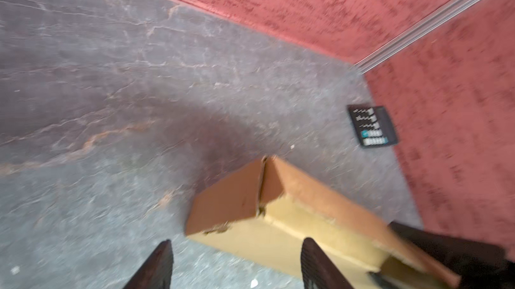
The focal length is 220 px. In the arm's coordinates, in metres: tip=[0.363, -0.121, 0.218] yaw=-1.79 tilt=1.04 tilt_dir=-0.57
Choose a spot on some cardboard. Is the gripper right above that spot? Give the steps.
Cardboard: pixel (254, 215)
Going straight down, the gripper lands at: (144, 251)
Offset right in the image ≈ 0.048 m
Offset up in the image ≈ 0.023 m
Image right, in the arm's axes = (cos(yaw), sin(yaw)) = (cos(-1.79), sin(-1.79)) = (-0.217, -0.976)
Image up, in the arm's axes = (-sin(yaw), cos(yaw)) = (0.976, -0.217)
Move = offset right * image right + offset up * image up = 0.048 * (-0.217, -0.976) + 0.023 * (0.976, -0.217) = (0.012, -0.052) m
Goal = tip + move = (0.363, -0.121) + (0.012, -0.052) = (0.375, -0.173) m
Length of the move = sqrt(0.012^2 + (-0.052)^2) = 0.053 m
Lined up (within 0.02 m)? 0.053 >= 0.02, so no
